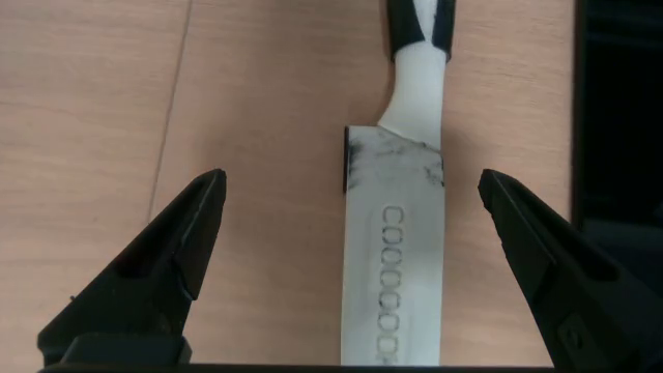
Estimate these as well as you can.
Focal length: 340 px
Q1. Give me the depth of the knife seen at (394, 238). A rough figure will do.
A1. 15 cm

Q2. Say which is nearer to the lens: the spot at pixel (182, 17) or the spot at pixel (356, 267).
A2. the spot at pixel (356, 267)

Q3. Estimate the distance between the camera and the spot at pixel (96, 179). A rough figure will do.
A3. 16 cm

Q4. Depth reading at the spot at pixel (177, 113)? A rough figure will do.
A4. 17 cm

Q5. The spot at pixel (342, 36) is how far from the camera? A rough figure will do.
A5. 18 cm

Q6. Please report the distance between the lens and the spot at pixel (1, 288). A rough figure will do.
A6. 15 cm

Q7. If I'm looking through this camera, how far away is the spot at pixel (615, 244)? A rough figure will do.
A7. 16 cm

